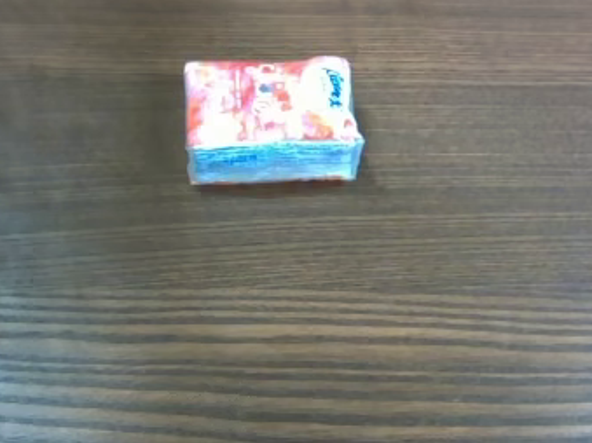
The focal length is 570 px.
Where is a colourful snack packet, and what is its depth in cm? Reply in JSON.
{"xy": [275, 133], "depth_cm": 23.5}
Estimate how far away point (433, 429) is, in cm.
21.2
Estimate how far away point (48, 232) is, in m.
0.24
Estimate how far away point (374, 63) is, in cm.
29.5
